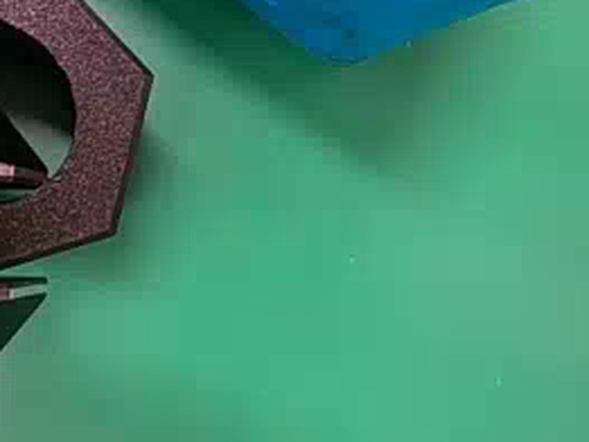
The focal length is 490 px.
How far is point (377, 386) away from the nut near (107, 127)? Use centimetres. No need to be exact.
~19cm
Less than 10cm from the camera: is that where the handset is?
handset not visible
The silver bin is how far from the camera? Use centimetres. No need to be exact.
not found
